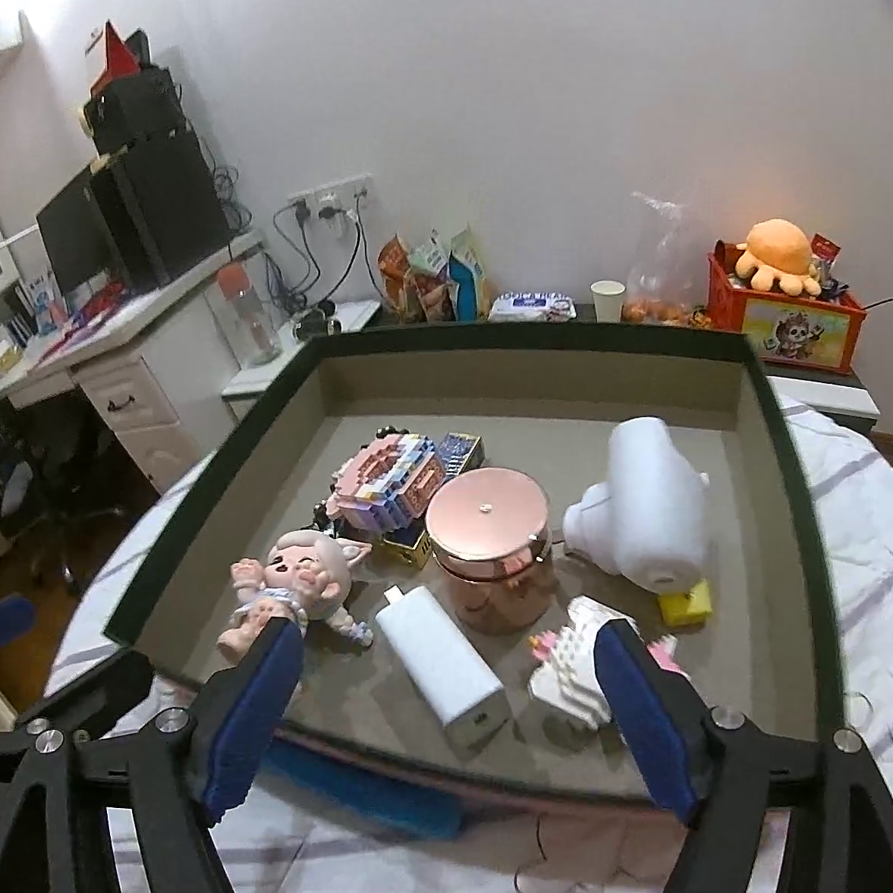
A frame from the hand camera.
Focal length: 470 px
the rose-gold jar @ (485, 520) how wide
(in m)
0.039
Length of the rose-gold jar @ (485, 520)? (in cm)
6.6
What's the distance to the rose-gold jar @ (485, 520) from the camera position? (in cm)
16.5
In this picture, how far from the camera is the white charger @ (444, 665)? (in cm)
14.7
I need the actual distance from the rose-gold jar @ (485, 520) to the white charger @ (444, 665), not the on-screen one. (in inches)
2.1
